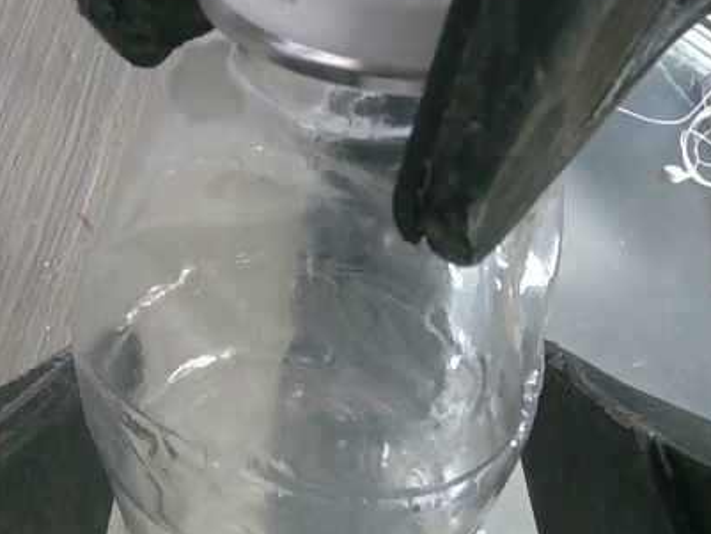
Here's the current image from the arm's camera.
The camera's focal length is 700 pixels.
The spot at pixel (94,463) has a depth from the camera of 122 mm.
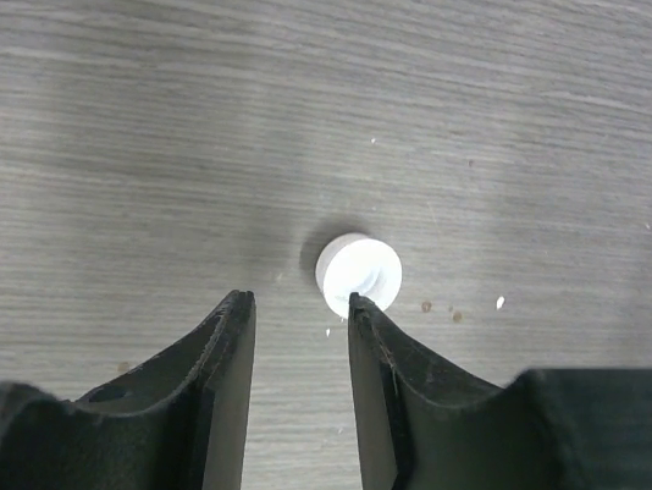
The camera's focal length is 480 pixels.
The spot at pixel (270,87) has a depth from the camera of 165 mm.
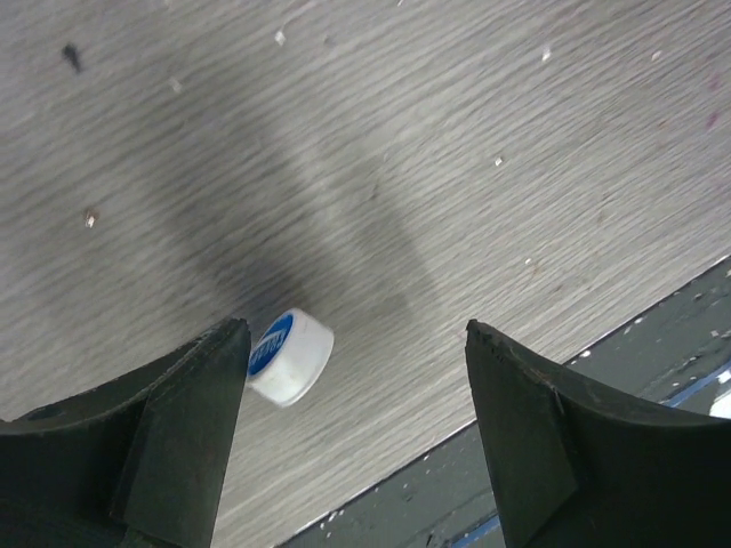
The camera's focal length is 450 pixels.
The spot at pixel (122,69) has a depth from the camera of 128 mm.
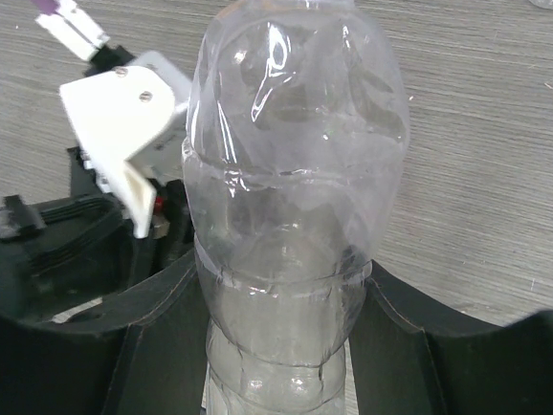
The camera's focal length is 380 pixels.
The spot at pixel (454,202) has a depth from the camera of 271 mm.
